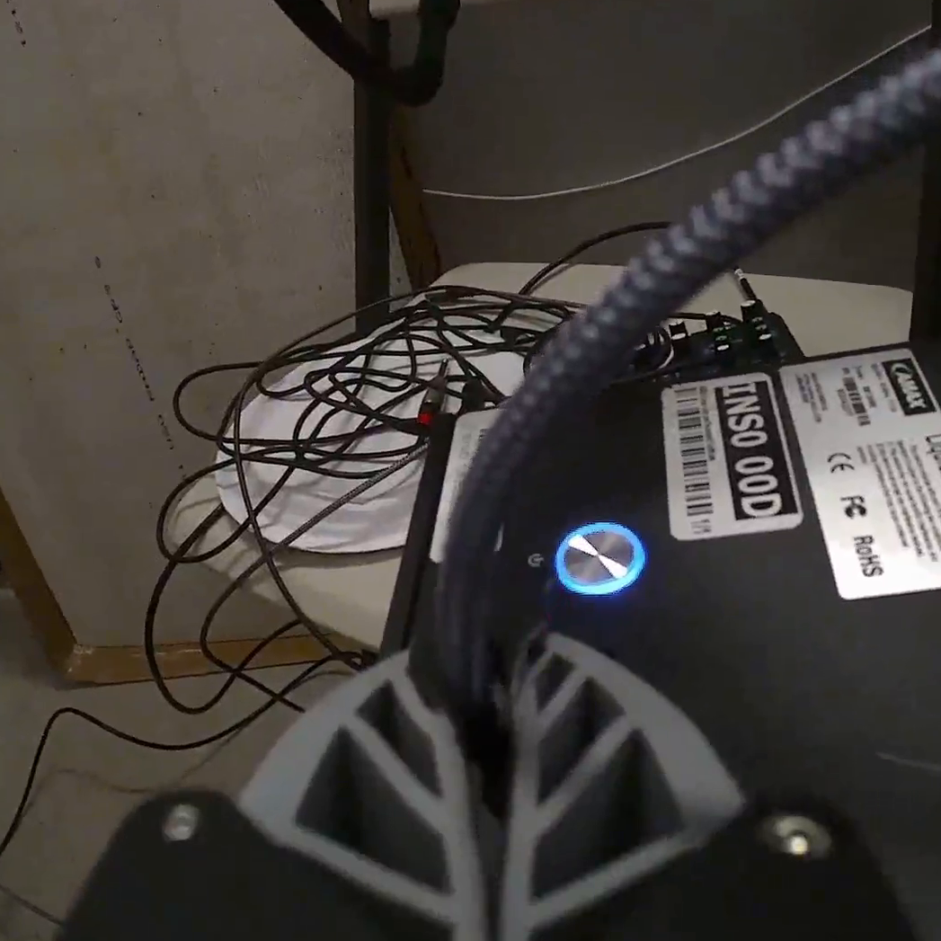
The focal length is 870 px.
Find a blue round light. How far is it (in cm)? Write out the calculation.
Location: (602, 555)
Opposite edges: (554, 559), (645, 559)
Size in the image = 645 - 554 = 91 px
Real size: about 1.8 cm
Depth = focal length * real size / size in the image = 870 * 1.8 / 91 = 17.2 cm
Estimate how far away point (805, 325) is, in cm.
58.4
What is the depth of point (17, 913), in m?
0.858
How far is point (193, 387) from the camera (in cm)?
95.8
